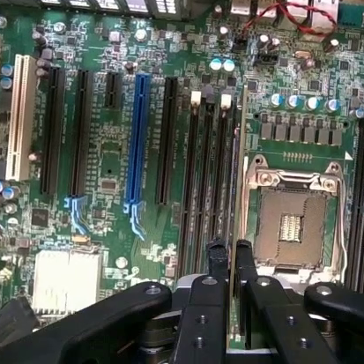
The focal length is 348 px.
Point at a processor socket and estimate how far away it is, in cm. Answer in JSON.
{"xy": [290, 222], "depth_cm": 25.4}
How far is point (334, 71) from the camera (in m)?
0.255
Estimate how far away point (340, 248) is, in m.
0.256
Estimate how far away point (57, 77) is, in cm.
23.8
